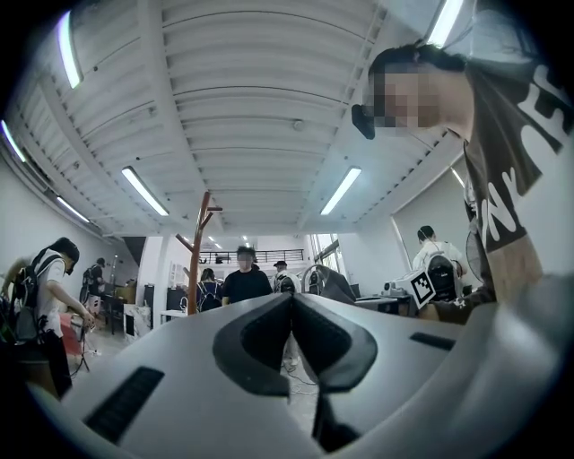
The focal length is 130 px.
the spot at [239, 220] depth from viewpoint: 325cm
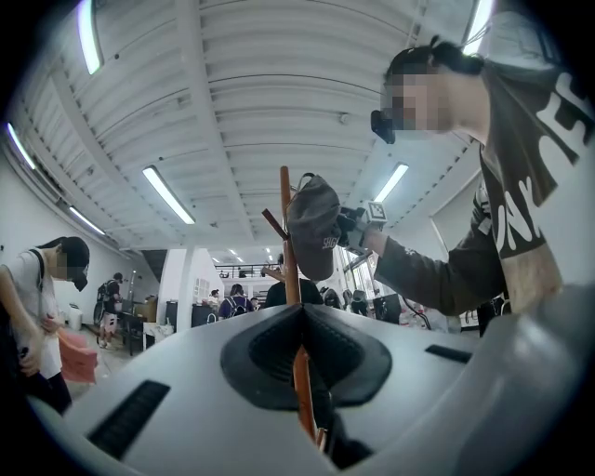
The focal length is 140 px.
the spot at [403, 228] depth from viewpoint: 334cm
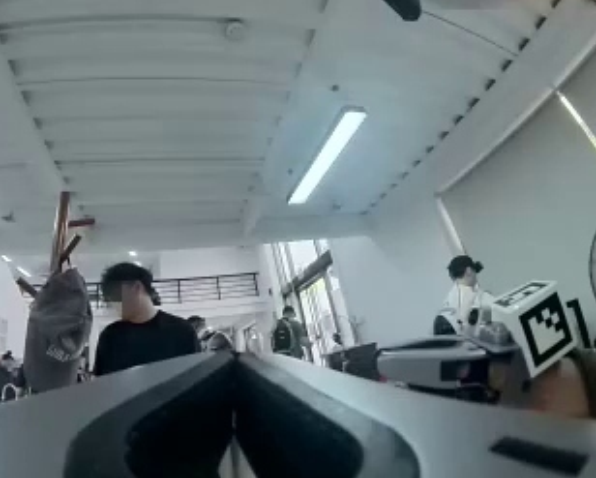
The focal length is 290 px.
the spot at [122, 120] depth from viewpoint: 172cm
